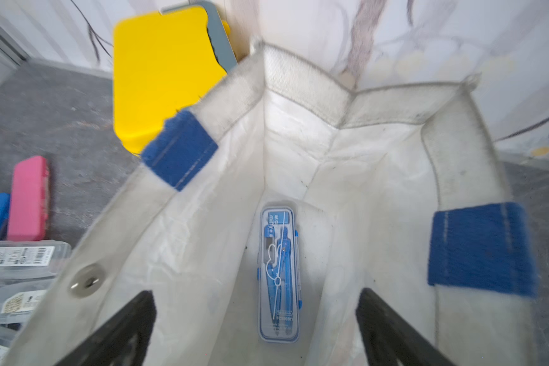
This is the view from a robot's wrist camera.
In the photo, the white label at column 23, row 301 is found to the left of the gripper.
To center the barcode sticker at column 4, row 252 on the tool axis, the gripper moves 35.7 centimetres to the left and 13.2 centimetres down.
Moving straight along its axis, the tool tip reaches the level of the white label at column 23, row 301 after 11.5 centimetres.
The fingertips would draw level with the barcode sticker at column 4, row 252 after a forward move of 16.7 centimetres.
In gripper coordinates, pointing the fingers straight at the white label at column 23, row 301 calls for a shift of 29.2 centimetres to the left and 15.8 centimetres down.
